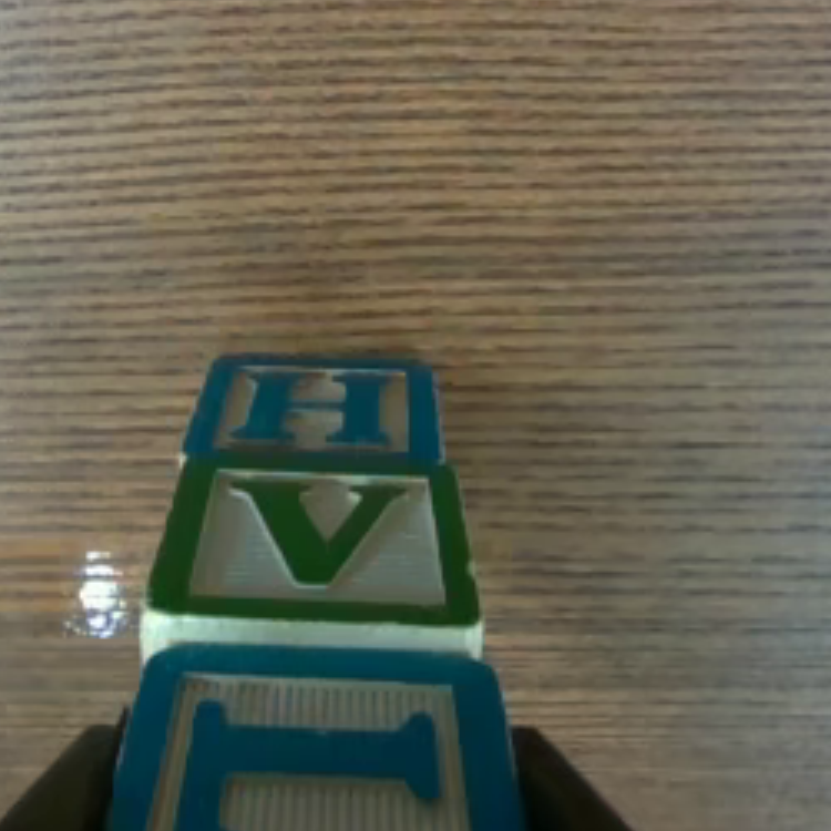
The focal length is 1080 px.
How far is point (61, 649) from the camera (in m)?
0.169
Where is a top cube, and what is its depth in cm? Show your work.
Pixel: (337, 407)
Edges: (197, 410), (437, 410)
Apparent span = 437 - 197 = 240 px
True span ≈ 2.8 cm
Depth = focal length × true span / apparent span = 1080 × 2.8 / 240 = 12.6 cm
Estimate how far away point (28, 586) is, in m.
0.164
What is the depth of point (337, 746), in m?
0.082
